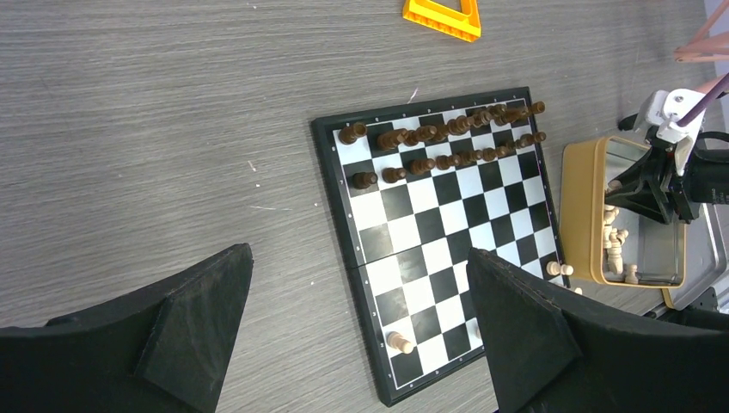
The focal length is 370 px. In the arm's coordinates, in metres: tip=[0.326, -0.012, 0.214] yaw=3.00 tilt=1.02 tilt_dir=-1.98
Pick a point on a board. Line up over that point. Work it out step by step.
Board: at (411, 223)
Going straight down, the gripper lands at: (271, 247)
Error right in the image ~ 0.136 m
Error up in the image ~ 0.022 m
Image right, in the arm's axes = (cos(yaw), sin(yaw)) = (cos(3.00), sin(3.00)) = (-0.990, 0.141)
Image up, in the arm's axes = (-sin(yaw), cos(yaw)) = (-0.141, -0.990)
Move = error right * image right + error up * image up = 0.136 * (-0.990, 0.141) + 0.022 * (-0.141, -0.990) = (-0.138, -0.003) m
Target = tip + move = (0.326, -0.012) + (-0.138, -0.003) = (0.188, -0.015) m
Distance to move = sqrt((-0.138)**2 + (-0.003)**2) = 0.138 m
Lined up already (within 0.02 m)? 0.138 >= 0.02, so no
